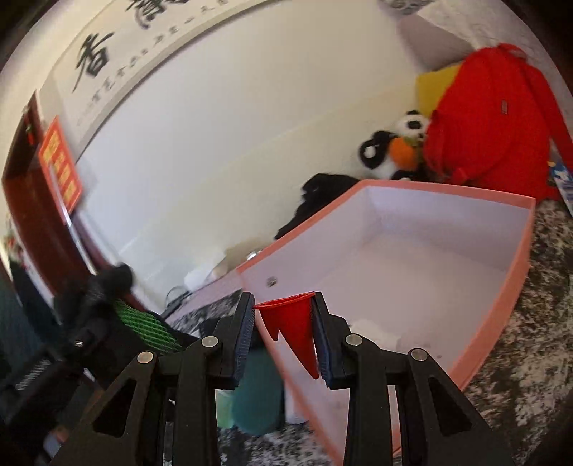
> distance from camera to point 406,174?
52 cm
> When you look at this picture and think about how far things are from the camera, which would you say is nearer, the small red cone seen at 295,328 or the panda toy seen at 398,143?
the small red cone
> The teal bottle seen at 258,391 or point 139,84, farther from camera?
point 139,84
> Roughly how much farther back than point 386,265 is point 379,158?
18 cm
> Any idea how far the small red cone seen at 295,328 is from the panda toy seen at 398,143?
57 cm
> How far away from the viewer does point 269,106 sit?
60 cm
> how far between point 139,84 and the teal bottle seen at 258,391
100 cm
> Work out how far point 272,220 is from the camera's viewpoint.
76 cm
